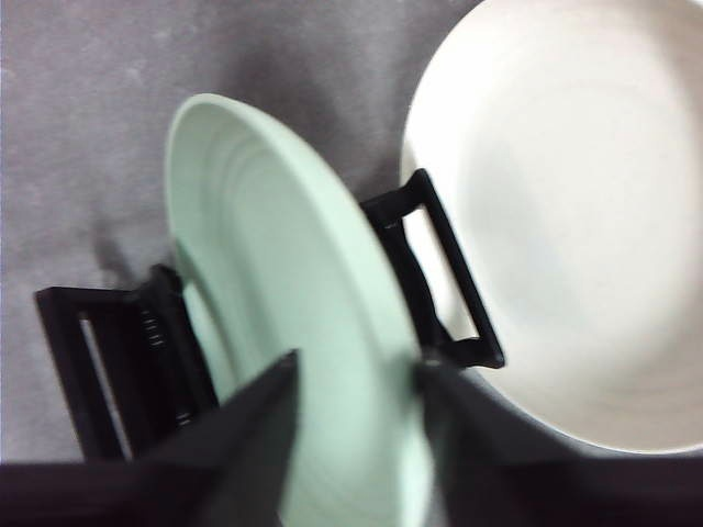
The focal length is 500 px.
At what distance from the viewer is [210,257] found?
0.270 meters

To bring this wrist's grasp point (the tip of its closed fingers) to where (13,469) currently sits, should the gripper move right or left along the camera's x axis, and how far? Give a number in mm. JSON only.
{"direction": "left", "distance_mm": 39}

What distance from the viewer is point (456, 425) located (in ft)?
0.318

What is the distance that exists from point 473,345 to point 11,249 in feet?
0.948

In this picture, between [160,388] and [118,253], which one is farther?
[118,253]

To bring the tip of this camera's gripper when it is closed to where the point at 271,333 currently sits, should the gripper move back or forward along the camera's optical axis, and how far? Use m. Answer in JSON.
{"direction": "forward", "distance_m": 0.112}

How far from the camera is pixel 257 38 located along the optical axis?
34.2 cm

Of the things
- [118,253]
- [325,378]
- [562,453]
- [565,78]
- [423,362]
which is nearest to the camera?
[562,453]

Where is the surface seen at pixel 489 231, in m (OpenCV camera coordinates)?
(0.068, -0.017, 0.262)

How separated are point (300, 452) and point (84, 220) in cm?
21.0

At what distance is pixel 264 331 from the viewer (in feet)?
0.826

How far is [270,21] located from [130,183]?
146 mm

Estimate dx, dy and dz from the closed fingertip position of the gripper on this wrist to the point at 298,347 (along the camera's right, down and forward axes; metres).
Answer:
(-0.028, 0.011, 0.093)

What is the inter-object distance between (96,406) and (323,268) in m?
0.145

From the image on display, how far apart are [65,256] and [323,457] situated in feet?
0.718

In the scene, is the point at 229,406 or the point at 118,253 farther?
the point at 118,253

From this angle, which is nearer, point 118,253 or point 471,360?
point 471,360

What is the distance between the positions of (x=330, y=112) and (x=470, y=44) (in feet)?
0.437

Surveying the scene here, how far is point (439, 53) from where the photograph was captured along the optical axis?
23.2 cm

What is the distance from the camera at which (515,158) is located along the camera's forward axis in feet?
0.798

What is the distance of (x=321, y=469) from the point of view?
211mm

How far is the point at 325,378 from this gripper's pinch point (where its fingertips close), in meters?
0.082

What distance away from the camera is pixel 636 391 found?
228 millimetres

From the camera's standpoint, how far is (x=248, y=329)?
266 mm

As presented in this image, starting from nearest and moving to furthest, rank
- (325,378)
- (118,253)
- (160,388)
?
1. (325,378)
2. (160,388)
3. (118,253)

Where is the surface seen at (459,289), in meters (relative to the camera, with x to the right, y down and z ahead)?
(0.050, 0.013, 0.249)

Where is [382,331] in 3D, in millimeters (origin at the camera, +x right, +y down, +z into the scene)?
(6, 18, 133)
